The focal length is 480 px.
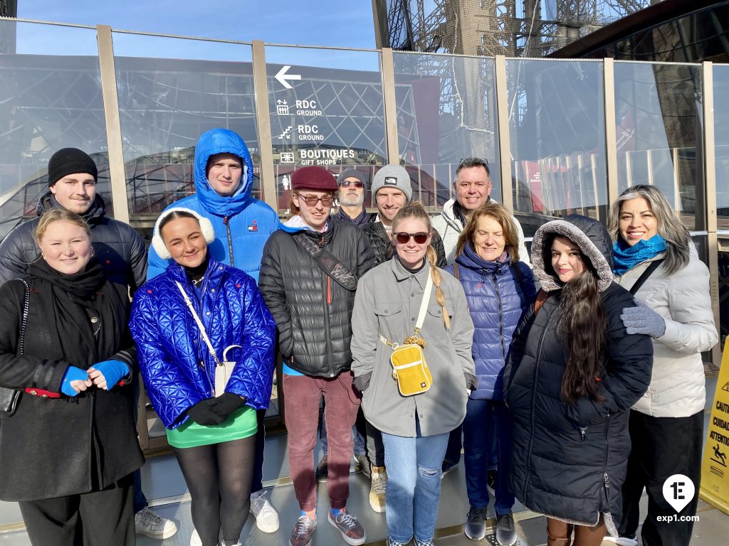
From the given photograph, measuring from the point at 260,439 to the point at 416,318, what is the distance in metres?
1.17

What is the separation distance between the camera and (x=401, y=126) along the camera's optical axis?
14.5ft

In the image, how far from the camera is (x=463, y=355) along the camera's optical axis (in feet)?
8.27

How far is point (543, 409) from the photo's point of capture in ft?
6.95

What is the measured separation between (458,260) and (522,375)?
800mm

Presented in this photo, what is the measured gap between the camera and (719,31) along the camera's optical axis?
1292cm

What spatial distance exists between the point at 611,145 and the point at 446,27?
1214cm

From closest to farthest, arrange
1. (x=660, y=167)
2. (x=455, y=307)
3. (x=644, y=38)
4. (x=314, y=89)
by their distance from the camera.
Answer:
(x=455, y=307), (x=314, y=89), (x=660, y=167), (x=644, y=38)

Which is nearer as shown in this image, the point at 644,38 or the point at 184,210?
the point at 184,210

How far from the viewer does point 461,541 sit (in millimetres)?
2766

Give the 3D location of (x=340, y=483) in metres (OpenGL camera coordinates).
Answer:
(-0.14, -1.24, -2.79)

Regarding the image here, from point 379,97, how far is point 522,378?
3082mm

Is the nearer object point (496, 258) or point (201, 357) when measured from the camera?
point (201, 357)

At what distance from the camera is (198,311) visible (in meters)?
2.26

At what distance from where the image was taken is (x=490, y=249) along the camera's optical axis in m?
2.66

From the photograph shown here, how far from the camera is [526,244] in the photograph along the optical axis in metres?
4.73

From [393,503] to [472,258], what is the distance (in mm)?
1381

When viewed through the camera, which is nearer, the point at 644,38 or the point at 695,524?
the point at 695,524

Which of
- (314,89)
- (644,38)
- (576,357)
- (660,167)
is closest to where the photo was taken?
(576,357)

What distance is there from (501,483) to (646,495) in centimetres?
129

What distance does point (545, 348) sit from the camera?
2131 millimetres

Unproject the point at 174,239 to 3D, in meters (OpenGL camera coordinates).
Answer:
(-0.90, 0.16, -2.26)

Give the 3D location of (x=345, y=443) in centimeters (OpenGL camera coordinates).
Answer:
(-11, -99, -276)
